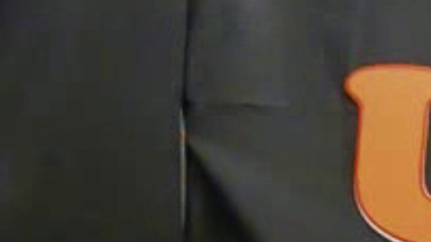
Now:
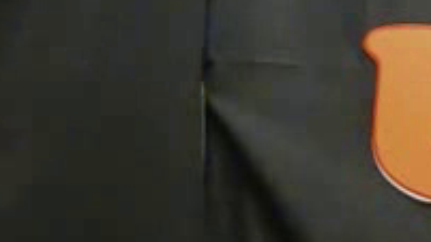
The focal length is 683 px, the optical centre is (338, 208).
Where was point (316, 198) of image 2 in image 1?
[298, 240]
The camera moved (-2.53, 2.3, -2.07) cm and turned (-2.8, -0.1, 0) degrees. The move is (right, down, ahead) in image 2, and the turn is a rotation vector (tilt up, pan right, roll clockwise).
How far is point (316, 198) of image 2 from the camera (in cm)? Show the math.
Same point in image 1: (298, 240)
Lens distortion: too large to triangulate
Estimated depth ≈ 105.6 cm
